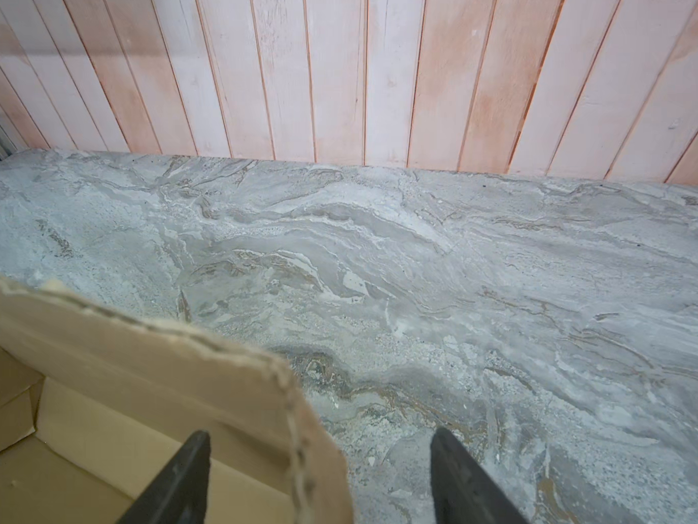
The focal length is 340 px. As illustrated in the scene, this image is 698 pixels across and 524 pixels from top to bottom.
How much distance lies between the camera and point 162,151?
0.570 metres

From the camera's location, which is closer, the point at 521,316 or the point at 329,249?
the point at 521,316

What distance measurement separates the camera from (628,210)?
0.440m

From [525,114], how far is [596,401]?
0.319 metres

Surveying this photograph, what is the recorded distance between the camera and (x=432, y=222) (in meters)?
0.434

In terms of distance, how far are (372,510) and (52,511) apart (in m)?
0.220

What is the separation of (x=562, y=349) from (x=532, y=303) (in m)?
0.047

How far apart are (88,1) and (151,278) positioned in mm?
381

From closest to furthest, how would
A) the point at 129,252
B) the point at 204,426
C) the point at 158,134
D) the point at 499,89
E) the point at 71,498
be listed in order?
the point at 204,426 → the point at 71,498 → the point at 129,252 → the point at 499,89 → the point at 158,134

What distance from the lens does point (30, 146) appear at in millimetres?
614

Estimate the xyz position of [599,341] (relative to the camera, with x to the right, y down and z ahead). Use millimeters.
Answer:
(219, 65, 326)

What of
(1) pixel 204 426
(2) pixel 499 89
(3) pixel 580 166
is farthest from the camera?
(3) pixel 580 166

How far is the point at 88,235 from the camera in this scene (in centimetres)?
43.0

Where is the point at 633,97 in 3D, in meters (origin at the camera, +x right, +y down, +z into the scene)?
(0.324, -0.177, 0.420)

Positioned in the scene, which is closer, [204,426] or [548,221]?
[204,426]

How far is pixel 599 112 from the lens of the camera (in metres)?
0.436

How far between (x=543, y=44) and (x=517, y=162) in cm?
13.6

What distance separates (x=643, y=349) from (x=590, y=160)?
0.253 m

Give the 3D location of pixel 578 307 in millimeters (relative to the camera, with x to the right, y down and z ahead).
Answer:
(216, 40, 350)

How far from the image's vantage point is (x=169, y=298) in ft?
1.180

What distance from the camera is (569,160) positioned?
47.8 centimetres

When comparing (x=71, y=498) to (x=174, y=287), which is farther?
(x=174, y=287)

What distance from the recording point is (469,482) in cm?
7.6
